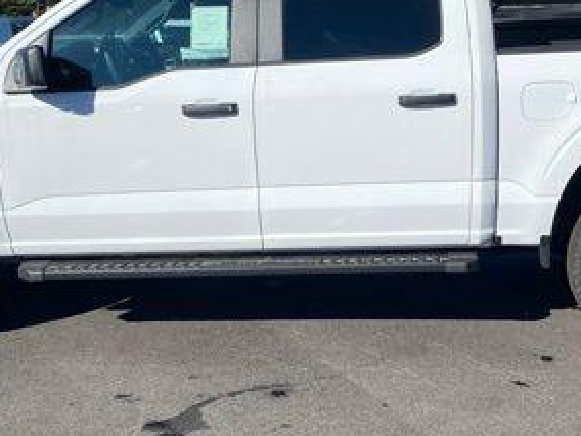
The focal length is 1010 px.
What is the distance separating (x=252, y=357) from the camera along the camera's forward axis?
523 cm

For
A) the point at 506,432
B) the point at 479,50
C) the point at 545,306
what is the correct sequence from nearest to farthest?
the point at 506,432 → the point at 479,50 → the point at 545,306

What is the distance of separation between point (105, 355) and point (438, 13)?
8.16ft

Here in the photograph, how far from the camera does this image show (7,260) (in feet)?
18.1

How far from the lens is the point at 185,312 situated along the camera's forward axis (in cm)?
607

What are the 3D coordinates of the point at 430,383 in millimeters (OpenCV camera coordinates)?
(666, 783, 4788)

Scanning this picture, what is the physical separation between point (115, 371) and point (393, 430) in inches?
61.6

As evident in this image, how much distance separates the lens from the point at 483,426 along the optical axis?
4284 millimetres

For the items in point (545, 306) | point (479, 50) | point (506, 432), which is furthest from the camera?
point (545, 306)

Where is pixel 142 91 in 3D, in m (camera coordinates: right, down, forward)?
(-0.75, -0.65, 5.14)

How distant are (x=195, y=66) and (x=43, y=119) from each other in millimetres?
824

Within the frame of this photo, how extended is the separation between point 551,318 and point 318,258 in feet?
4.96

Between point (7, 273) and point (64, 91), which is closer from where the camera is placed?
point (64, 91)

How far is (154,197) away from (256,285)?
5.16 ft

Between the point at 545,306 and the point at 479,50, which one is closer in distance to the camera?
the point at 479,50

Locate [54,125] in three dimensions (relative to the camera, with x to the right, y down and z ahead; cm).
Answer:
(-121, -48, 522)

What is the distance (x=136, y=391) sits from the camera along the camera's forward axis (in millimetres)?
4843

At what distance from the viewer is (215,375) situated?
197 inches

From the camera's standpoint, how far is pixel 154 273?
524cm

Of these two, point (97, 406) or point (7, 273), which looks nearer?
point (97, 406)

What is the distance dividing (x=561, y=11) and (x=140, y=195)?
583 centimetres

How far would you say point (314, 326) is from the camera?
5.71 meters

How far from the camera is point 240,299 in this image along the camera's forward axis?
6.30 metres
